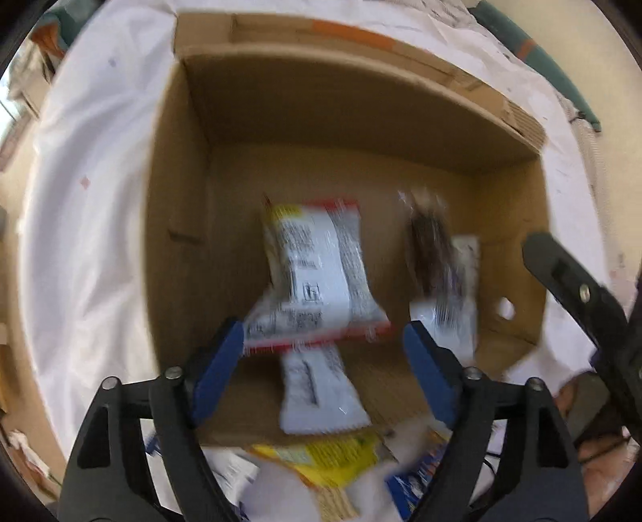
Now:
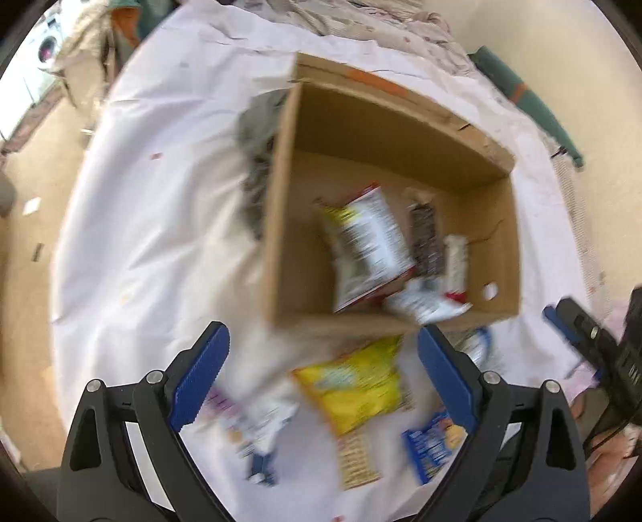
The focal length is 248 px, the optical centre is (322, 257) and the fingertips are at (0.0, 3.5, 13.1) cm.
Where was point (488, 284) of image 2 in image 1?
[505, 298]
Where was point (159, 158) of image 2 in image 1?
[88, 185]
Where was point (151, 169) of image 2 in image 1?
[81, 200]
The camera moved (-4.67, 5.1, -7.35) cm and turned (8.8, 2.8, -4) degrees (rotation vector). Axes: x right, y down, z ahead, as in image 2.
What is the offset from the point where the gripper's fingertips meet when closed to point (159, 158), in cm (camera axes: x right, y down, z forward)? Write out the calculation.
Same point in image 1: (88, 185)
Lens distortion: too large to triangulate
Estimated depth ≈ 23.0 cm
Right of the camera ≈ -19.4 cm
Down from the camera ≈ -11.8 cm
Offset = (right, down, depth) - fingertips = (-19.4, -11.8, 23.0) - (0.0, 3.5, 13.1) = (-19.4, -15.3, 9.9) cm
Between the fingers? no
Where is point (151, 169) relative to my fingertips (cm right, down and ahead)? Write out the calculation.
Same point in image 1: (81, 200)
Lens distortion: too large to triangulate
Estimated depth ≈ 22.4 cm
Right of the camera ≈ -19.9 cm
Down from the camera ≈ -10.3 cm
Offset = (right, down, depth) - fingertips = (-19.9, -10.3, 22.4) - (0.0, 3.5, 13.1) = (-19.9, -13.8, 9.3) cm
Between the fingers? no
